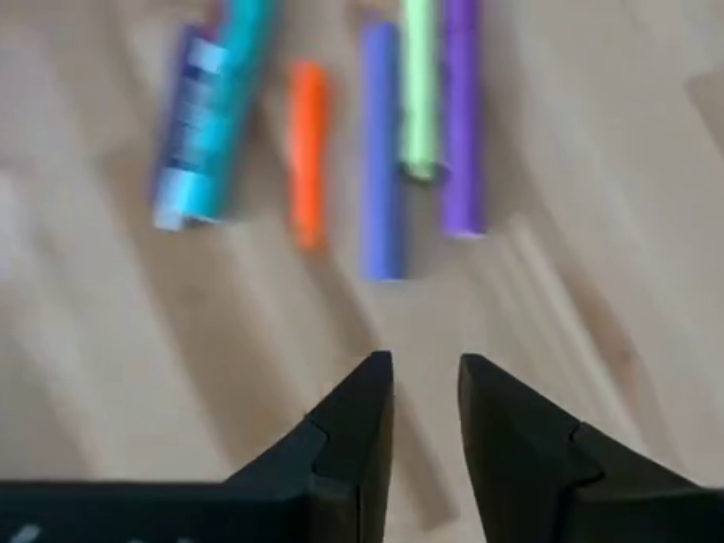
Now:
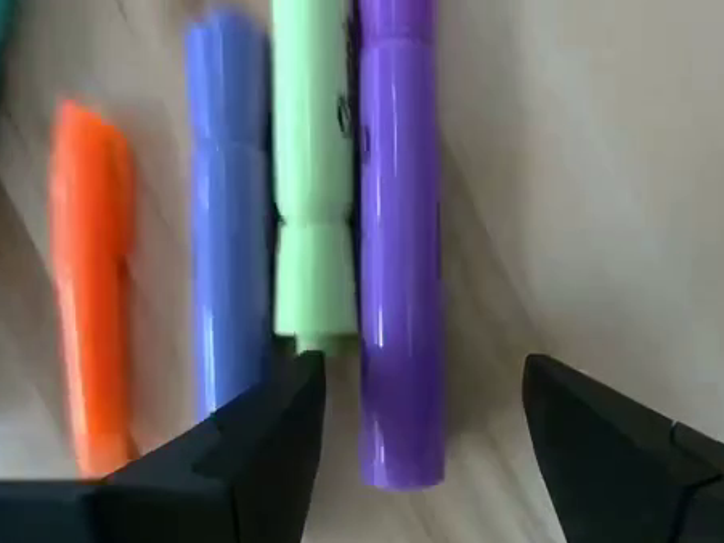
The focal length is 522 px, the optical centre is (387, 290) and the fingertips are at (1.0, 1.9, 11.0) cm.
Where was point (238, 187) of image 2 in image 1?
[386, 95]
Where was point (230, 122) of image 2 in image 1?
[384, 67]
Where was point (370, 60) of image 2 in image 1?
[451, 40]
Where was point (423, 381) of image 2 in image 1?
[475, 187]
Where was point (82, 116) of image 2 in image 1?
[309, 70]
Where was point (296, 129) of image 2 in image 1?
[416, 68]
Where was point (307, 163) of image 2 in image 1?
[422, 82]
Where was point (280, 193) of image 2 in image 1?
[406, 98]
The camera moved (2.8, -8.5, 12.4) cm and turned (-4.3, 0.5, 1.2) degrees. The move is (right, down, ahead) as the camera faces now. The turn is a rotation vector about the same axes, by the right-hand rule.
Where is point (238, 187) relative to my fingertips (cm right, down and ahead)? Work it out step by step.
Match in image 1: (386, 95)
Lens distortion: small
Corrected for the turn = (386, 95) rotated by (4.3, -0.5, -1.2) degrees = (377, 49)
Parallax in x = 377 - 238 = 139 px
Pixels from centre = 377 - 387 = -10 px
Depth = (focal length × move right - pixels from centre × move ahead) / parallax = (522 × 2.8 - (-10) × 12.4) / 139 = (1461.6 - (-124)) / 139 = 1585.6 / 139 = 11.4 cm
Right of the camera = (x - centre x) × depth / focal length = (238 - 387) × 11.4 / 522 = -3.3 cm
Down from the camera = (y - centre y) × depth / focal length = (187 - 290) × 11.4 / 522 = -2.2 cm
From the fingertips = (right, down, depth) - fingertips = (-3.3, -2.2, 11.4) - (1.0, 1.9, 11.0) = (-4.3, -4.1, 0.4) cm
Between the fingers? no
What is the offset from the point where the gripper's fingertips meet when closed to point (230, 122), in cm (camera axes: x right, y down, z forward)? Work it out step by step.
Match in image 1: (384, 67)
Lens distortion: small
Corrected for the turn = (384, 67) rotated by (4.3, -0.5, -1.2) degrees = (374, 19)
Parallax in x = 374 - 230 = 144 px
Pixels from centre = 374 - 387 = -13 px
Depth = (focal length × move right - pixels from centre × move ahead) / parallax = (522 × 2.8 - (-13) × 12.4) / 144 = (1461.6 - (-161.2)) / 144 = 1622.8 / 144 = 11.3 cm
Right of the camera = (x - centre x) × depth / focal length = (230 - 387) × 11.3 / 522 = -3.4 cm
Down from the camera = (y - centre y) × depth / focal length = (122 - 290) × 11.3 / 522 = -3.6 cm
From the fingertips = (right, down, depth) - fingertips = (-3.4, -3.6, 11.3) - (1.0, 1.9, 11.0) = (-4.4, -5.5, 0.3) cm
Between the fingers? no
